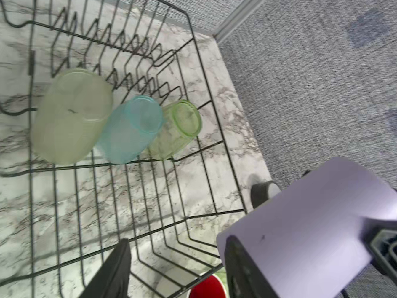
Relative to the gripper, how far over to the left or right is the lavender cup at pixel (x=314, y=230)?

About 3.8 in to the right.

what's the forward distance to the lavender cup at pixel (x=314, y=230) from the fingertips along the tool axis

Approximately 1.3 in.

